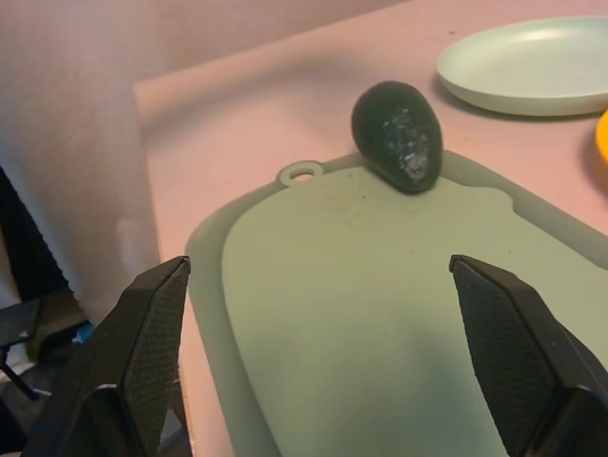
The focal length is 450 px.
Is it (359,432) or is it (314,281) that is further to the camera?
(314,281)

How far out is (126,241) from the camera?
1.177 m

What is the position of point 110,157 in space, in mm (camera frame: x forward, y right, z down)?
(1058, -465, -171)

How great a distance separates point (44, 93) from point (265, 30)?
1.691ft

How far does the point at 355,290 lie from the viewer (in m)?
0.253

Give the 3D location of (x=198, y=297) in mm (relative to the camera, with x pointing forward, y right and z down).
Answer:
(273, -66, 43)

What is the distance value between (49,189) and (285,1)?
0.712 metres

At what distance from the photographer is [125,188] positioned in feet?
3.638

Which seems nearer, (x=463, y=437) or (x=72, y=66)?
(x=463, y=437)

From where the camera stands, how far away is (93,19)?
0.912 metres

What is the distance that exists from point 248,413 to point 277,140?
28.5 cm

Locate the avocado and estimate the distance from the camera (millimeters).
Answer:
[398,131], 312 millimeters

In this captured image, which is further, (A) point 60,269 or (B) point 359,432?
(A) point 60,269

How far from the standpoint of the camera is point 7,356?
1153mm

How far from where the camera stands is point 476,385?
19.3cm

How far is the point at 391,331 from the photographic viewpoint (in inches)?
8.88

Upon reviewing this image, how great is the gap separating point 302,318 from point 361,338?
0.115 feet

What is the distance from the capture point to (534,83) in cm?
41.6
